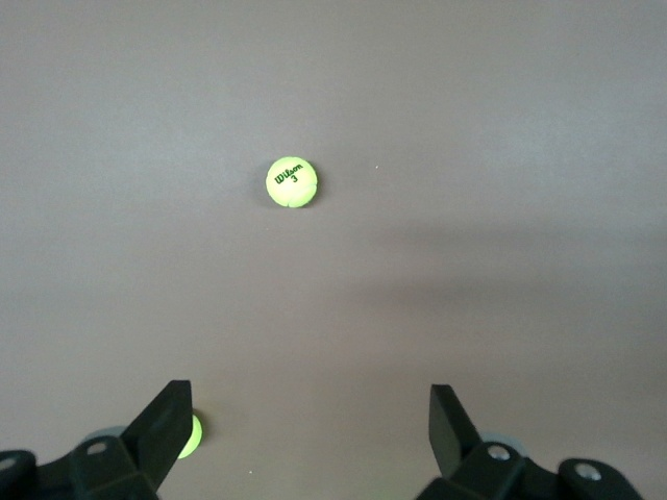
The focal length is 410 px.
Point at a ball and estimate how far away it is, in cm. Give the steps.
Location: (293, 182)
Edges: (265, 182), (318, 182)
Apparent size = 318 − 265 = 53 px
True size ≈ 7.0 cm
Distance = focal length × true size / apparent size = 410 × 7.0 / 53 = 54.2 cm
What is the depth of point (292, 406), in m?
0.639
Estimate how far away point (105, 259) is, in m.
0.596
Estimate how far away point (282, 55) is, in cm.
55.7
